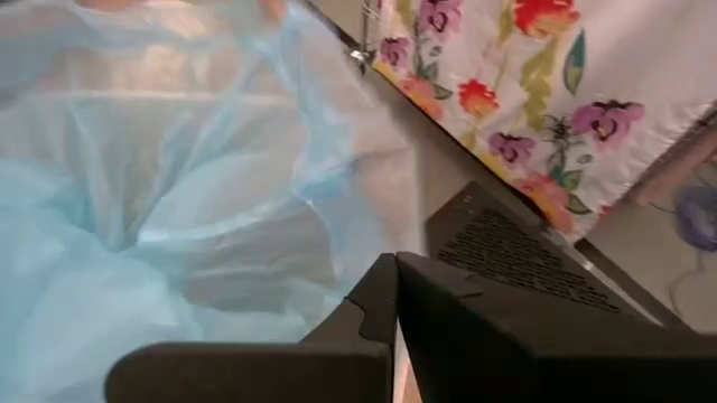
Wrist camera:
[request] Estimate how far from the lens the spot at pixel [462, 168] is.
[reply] 1.527 meters
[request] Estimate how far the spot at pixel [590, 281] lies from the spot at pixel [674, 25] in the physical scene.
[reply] 0.553 meters
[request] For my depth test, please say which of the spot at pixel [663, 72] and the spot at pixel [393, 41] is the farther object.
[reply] the spot at pixel [393, 41]
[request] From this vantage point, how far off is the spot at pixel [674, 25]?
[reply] 0.737 meters
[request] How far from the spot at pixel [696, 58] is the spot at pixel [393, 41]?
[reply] 0.973 meters
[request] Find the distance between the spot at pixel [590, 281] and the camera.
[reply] 0.740 meters
